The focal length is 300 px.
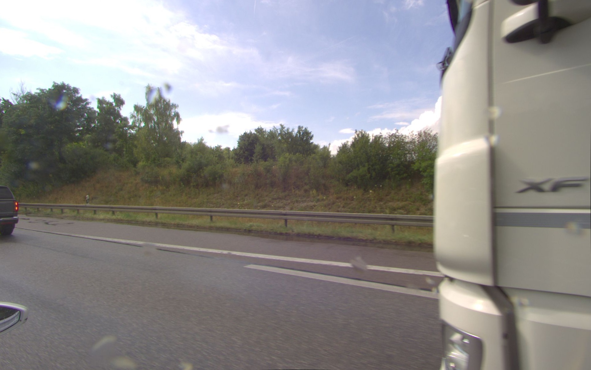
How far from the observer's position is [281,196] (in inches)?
776

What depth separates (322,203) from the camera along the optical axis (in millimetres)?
17607

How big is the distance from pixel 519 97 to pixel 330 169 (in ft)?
59.8

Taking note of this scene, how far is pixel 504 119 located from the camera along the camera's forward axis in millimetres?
1239

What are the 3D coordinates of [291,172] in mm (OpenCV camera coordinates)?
(-316, -1208, 20863)

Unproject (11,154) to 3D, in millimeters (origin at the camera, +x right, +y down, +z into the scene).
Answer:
(-33806, -4174, 35953)

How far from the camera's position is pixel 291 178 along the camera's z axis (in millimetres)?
21597

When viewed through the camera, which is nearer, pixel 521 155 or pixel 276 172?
pixel 521 155

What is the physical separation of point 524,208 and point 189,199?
23.8 metres

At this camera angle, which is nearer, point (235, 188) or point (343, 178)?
point (343, 178)

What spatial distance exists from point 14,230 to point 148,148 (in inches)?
1963

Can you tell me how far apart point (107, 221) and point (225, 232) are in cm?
892

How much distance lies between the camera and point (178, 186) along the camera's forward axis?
26.0 metres

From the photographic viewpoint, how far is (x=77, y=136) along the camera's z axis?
3325cm

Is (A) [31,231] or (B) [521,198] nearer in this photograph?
(B) [521,198]

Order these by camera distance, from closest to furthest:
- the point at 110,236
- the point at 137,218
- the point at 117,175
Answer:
the point at 110,236, the point at 137,218, the point at 117,175

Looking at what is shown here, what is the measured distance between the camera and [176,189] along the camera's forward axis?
25.7 m

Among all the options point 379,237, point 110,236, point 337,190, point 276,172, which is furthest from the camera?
point 276,172

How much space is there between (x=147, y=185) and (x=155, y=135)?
113 feet

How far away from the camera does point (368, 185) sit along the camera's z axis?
17487mm

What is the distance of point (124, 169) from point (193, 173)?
12.3 m

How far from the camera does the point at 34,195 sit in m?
31.2

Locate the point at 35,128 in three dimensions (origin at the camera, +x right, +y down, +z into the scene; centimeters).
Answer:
(-2844, -650, 3298)
